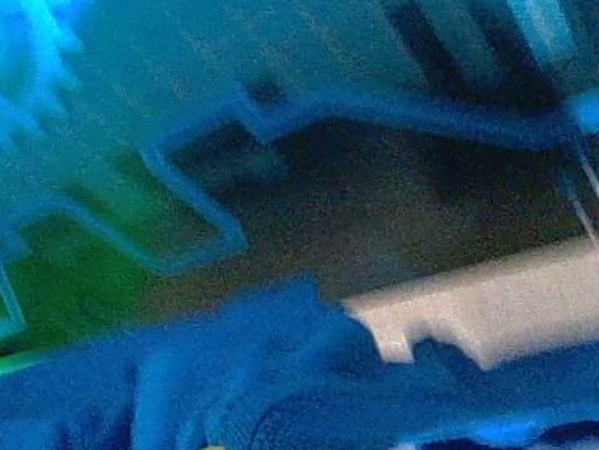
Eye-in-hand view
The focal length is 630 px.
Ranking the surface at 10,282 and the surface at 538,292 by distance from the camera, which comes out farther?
The farther one is the surface at 10,282.

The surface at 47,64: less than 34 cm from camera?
no

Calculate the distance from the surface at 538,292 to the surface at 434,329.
Best guess: 9.7 cm.

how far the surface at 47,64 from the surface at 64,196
About 15.4 cm.

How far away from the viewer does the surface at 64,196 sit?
55.8 cm, roughly.

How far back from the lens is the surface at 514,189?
It's roughly 50.2 cm from the lens.

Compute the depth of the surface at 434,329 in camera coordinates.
The depth is 59.3 cm.

